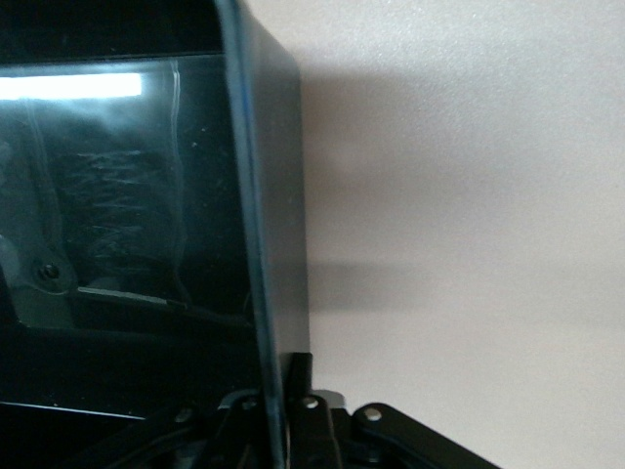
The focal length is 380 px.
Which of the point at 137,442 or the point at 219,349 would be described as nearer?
the point at 137,442

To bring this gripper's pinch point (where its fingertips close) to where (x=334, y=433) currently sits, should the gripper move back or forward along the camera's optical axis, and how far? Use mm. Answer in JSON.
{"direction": "back", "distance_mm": 58}

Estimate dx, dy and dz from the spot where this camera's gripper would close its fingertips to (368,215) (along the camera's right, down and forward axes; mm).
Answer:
(38, -70, 31)

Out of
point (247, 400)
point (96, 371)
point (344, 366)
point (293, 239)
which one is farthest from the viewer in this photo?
point (96, 371)

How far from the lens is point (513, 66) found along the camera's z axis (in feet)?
0.530

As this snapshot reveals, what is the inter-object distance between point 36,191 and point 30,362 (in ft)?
0.442

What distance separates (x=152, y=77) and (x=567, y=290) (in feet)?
0.795

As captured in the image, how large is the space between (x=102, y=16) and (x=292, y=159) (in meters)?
0.106

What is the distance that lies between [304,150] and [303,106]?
2.1 centimetres

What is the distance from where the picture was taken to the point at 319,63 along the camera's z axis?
6.68 inches

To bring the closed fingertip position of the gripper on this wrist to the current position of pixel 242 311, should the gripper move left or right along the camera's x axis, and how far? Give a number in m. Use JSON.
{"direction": "left", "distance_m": 0.033}

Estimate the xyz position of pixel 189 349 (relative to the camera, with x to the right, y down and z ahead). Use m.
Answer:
(-0.083, 0.075, 0.249)

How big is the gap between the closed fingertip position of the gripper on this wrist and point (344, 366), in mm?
80

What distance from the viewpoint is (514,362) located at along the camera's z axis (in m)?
0.219

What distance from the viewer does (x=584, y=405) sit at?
225 mm

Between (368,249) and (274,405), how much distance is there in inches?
4.16

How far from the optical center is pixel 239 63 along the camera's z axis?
0.083m

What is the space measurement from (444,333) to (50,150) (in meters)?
0.250

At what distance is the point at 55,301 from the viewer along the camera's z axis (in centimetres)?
25.5

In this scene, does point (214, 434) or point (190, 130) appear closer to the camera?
point (214, 434)

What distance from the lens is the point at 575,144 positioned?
170mm

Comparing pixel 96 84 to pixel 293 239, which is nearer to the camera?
pixel 293 239

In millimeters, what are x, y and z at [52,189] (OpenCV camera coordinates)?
(-158, -28, 224)

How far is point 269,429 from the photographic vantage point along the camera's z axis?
0.111m

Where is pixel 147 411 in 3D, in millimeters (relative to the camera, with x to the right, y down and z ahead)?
(-119, 125, 266)

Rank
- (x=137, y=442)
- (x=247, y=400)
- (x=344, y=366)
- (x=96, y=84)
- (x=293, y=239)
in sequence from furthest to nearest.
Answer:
(x=344, y=366) > (x=96, y=84) > (x=293, y=239) > (x=247, y=400) > (x=137, y=442)

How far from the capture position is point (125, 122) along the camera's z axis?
0.662 feet
